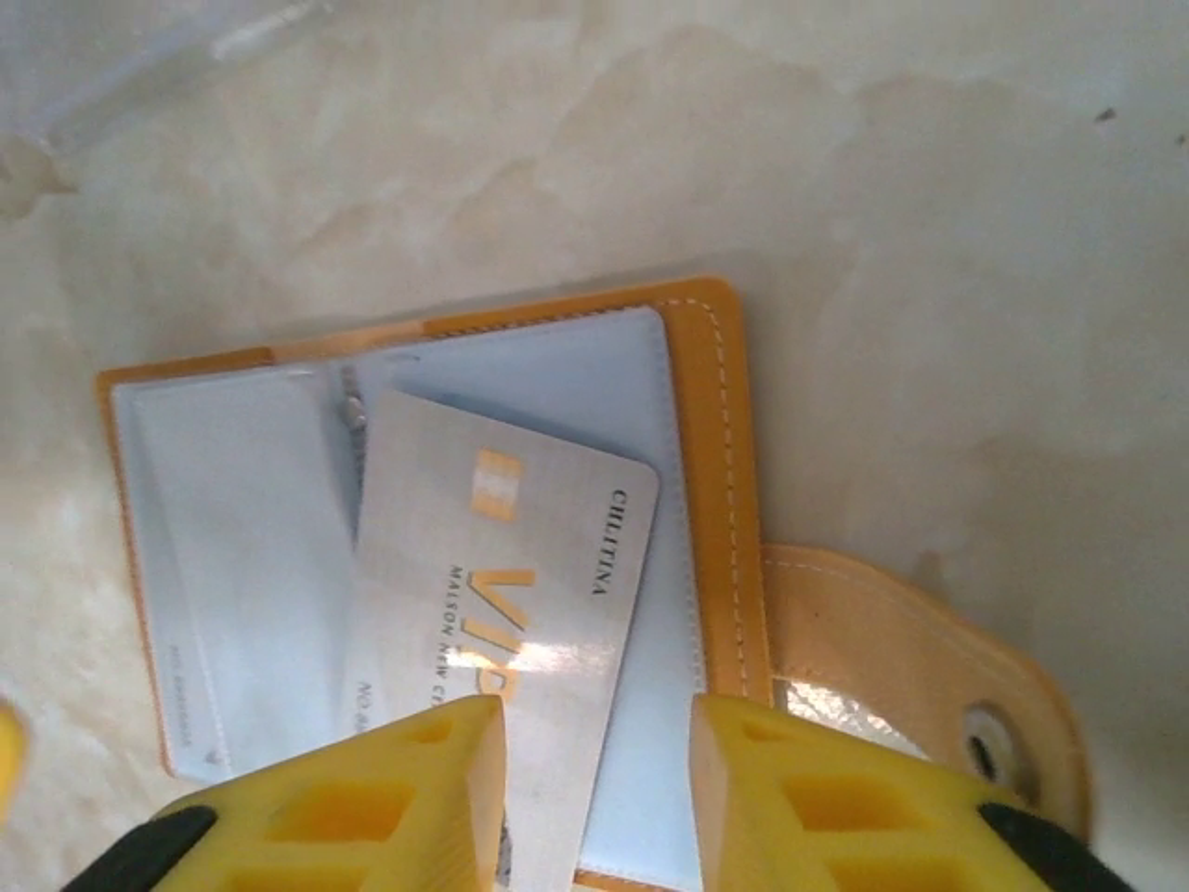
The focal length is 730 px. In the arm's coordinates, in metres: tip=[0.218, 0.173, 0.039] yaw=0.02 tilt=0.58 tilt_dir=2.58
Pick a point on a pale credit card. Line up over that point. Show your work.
Pale credit card: pixel (502, 549)
Where the gripper would land: (680, 652)
Gap right in the picture: about -0.031 m
Gap up in the picture: about 0.014 m
Picture right, in the arm's axes = (cos(yaw), sin(yaw)) = (cos(0.02), sin(0.02)) = (1.000, 0.020)
Picture up, in the arm's axes = (-sin(yaw), cos(yaw)) = (-0.020, 1.000)
Move = gap right * picture right + gap up * picture up = -0.031 * (1.000, 0.020) + 0.014 * (-0.020, 1.000) = (-0.031, 0.013) m
Goal = tip + move = (0.218, 0.173) + (-0.031, 0.013) = (0.187, 0.186) m
Length of the move = sqrt((-0.031)^2 + 0.013^2) = 0.034 m
Lined up before moving (within 0.02 m)? 0.034 >= 0.02, so no
